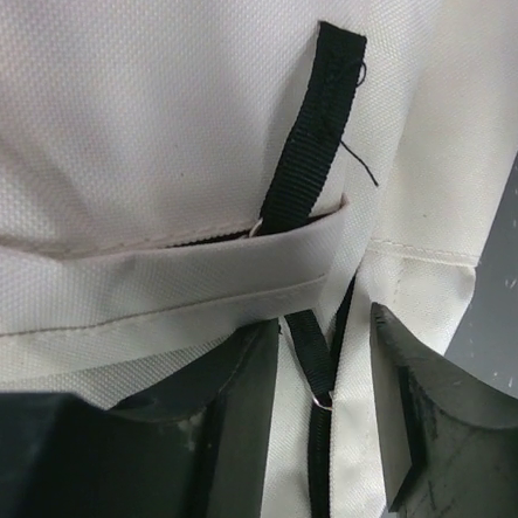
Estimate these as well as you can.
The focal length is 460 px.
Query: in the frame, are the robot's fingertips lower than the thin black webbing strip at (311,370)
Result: No.
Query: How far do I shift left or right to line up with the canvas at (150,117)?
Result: 3.4 cm left.
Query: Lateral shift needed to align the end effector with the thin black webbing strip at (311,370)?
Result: It's 0.3 cm left.
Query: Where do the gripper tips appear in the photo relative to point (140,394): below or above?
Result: The gripper tips appear above point (140,394) in the photo.
